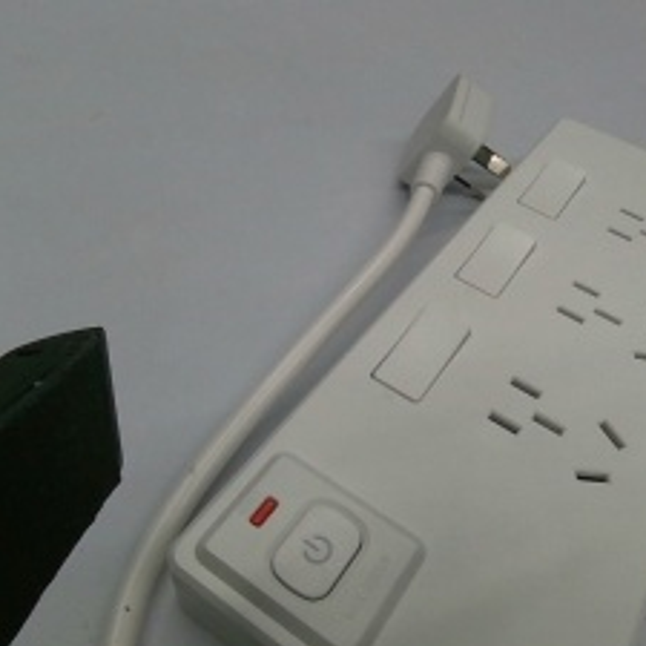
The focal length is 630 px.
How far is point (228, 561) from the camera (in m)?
0.122
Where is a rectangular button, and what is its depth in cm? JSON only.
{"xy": [412, 366], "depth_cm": 15.9}
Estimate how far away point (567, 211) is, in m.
0.206
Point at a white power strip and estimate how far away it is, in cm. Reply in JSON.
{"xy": [423, 549], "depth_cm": 13.0}
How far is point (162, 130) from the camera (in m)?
0.250
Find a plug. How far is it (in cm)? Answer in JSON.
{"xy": [446, 147], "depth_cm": 21.8}
